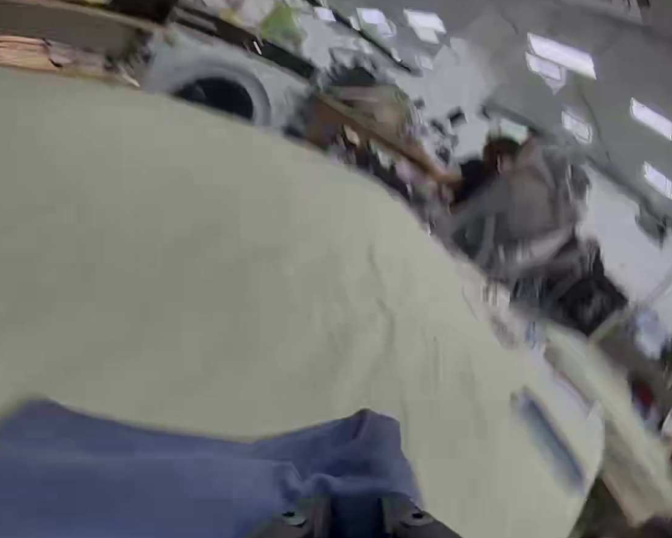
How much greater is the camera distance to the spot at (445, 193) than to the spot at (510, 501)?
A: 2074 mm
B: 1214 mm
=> B
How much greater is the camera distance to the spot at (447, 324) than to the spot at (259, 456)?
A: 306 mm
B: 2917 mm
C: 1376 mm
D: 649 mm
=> A
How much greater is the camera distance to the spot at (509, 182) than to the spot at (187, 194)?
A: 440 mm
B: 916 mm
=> B
